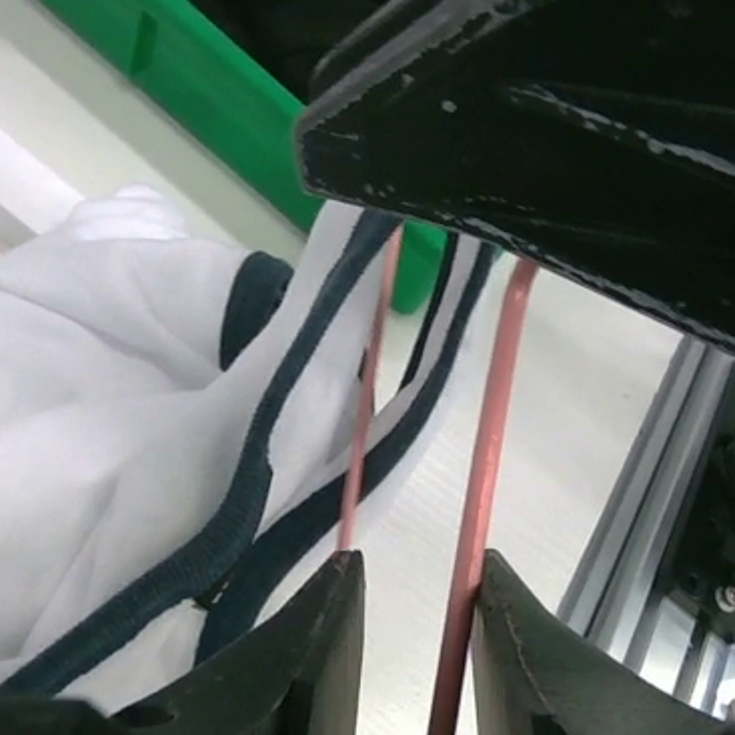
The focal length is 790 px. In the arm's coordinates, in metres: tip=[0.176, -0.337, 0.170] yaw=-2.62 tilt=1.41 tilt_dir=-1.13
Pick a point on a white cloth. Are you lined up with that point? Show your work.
White cloth: at (45, 429)
Spot straight below the gripper: (224, 728)
Gap right in the image ≈ -0.075 m
Gap up in the image ≈ 0.060 m
Image right, in the arm's axes = (cos(yaw), sin(yaw)) = (cos(-2.62), sin(-2.62)) = (-0.867, -0.498)
Image up, in the arm's axes = (-sin(yaw), cos(yaw)) = (0.498, -0.867)
Move = gap right × image right + gap up × image up = -0.075 × (-0.867, -0.498) + 0.060 × (0.498, -0.867) = (0.095, -0.015) m
Target = tip + move = (0.176, -0.337) + (0.095, -0.015) = (0.271, -0.352) m
Length of the move = √(0.095² + (-0.015)²) = 0.096 m
Lined up (within 0.02 m)? 0.096 ≥ 0.02, so no
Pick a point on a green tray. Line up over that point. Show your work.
Green tray: at (143, 29)
Spot straight below the gripper: (224, 728)
Gap right in the image ≈ -0.084 m
Gap up in the image ≈ 0.280 m
Image right, in the arm's axes = (cos(yaw), sin(yaw)) = (cos(-2.62), sin(-2.62)) = (-0.867, -0.498)
Image up, in the arm's axes = (-sin(yaw), cos(yaw)) = (0.498, -0.867)
Move = gap right × image right + gap up × image up = -0.084 × (-0.867, -0.498) + 0.280 × (0.498, -0.867) = (0.212, -0.201) m
Target = tip + move = (0.176, -0.337) + (0.212, -0.201) = (0.388, -0.538) m
Length of the move = √(0.212² + (-0.201)²) = 0.292 m
Lined up already (within 0.02 m)? 0.292 ≥ 0.02, so no
